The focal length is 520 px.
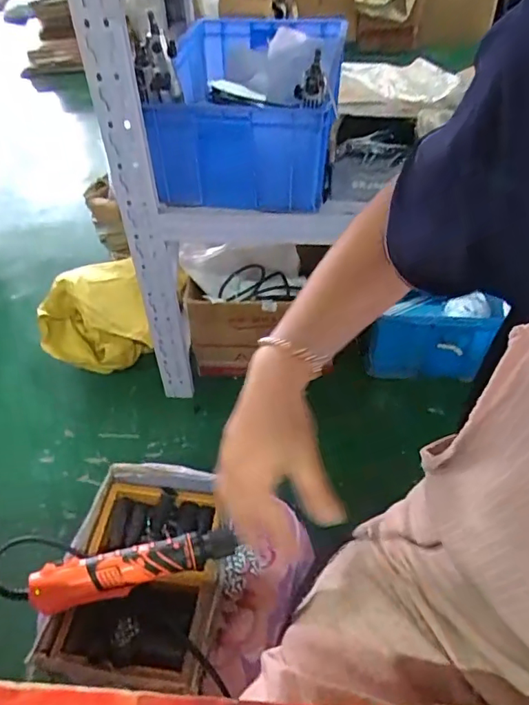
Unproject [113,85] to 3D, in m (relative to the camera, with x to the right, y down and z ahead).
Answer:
(-0.261, -0.460, 0.900)

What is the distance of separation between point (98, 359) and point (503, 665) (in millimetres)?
1360

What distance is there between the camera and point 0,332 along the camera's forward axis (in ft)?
6.116

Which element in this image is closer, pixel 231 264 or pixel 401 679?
pixel 401 679

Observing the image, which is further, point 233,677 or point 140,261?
point 140,261

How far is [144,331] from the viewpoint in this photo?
144.1 centimetres

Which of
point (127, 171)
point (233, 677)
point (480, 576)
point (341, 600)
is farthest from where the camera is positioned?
point (127, 171)

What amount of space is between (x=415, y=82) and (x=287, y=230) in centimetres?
61.4

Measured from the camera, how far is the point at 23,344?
1874 millimetres

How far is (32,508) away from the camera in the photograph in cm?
123.0

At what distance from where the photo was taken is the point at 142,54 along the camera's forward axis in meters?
0.918

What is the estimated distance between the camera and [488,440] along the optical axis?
0.911ft

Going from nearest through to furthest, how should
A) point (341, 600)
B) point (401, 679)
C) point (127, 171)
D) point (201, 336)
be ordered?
point (401, 679) → point (341, 600) → point (127, 171) → point (201, 336)

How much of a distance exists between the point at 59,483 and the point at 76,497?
5.8 cm

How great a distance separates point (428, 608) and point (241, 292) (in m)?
1.181

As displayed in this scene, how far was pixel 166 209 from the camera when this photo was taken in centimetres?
107.1

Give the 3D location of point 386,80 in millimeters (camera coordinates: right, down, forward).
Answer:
(302, -675, 1328)

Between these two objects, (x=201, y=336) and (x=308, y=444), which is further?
(x=201, y=336)

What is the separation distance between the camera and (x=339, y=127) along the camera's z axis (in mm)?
1202

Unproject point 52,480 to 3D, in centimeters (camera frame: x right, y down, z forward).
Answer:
(-53.9, 32.5, 128.2)

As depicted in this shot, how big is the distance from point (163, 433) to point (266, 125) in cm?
91.0

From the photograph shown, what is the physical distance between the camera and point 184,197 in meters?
1.055

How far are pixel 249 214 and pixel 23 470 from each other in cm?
97.9
